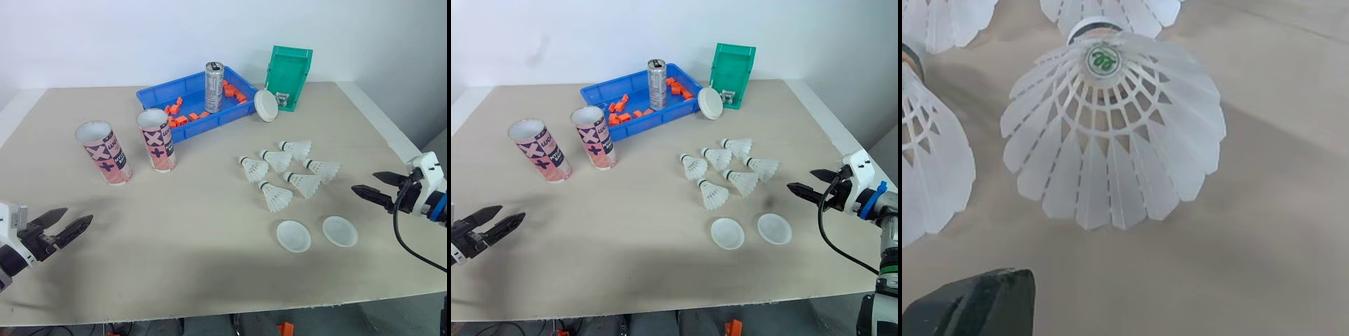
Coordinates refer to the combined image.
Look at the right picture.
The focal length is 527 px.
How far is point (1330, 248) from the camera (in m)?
0.165
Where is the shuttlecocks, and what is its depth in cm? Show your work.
Pixel: (1112, 129)
Edges: (1009, 99), (1217, 164)
Size in the image = sqrt((1217 - 1009)**2 + (164 - 99)**2) = 218 px
True size ~ 7.0 cm
Distance from the camera = focal length * true size / size in the image = 527 * 7.0 / 218 = 16.9 cm
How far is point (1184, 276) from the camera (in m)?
0.159
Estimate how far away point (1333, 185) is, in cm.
18.1
